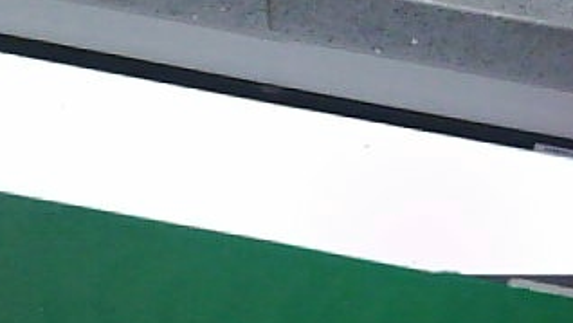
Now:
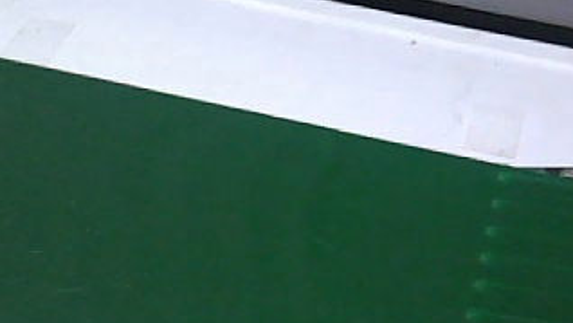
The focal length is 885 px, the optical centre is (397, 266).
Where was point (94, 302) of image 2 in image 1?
out of view
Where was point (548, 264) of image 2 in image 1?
out of view
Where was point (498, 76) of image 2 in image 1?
[449, 178]
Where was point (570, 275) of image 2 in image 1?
out of view
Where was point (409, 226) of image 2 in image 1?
out of view
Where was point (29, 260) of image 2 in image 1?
out of view
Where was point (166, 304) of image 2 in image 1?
out of view
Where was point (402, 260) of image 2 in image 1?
out of view
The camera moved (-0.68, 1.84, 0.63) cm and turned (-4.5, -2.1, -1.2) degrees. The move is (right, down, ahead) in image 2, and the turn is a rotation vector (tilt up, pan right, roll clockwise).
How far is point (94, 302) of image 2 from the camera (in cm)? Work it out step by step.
In image 1: out of view, so can't triangulate
Estimated depth: about 33.2 cm
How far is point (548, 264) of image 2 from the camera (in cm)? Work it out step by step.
In image 1: out of view, so can't triangulate
Estimated depth: about 35.2 cm
